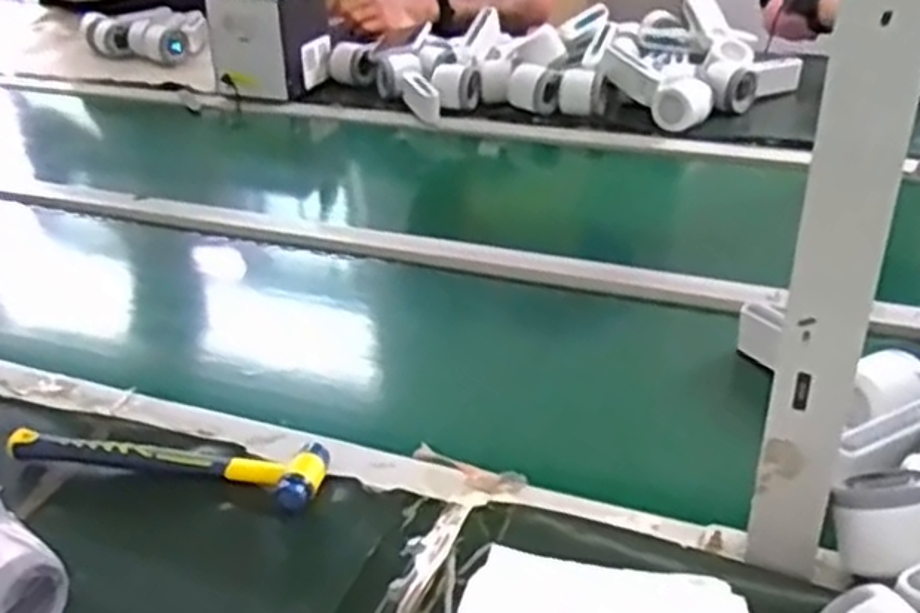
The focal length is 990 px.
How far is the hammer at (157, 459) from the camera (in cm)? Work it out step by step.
Edge pixels: (8, 453), (328, 471)
Actual span across the view ≈ 23.9 cm
Span in pixels = √((328 - 8)² + (471 - 453)²) = 321 px
Distance = focal length · actual span / span in pixels = 990 · 23.9 / 321 = 73.7 cm
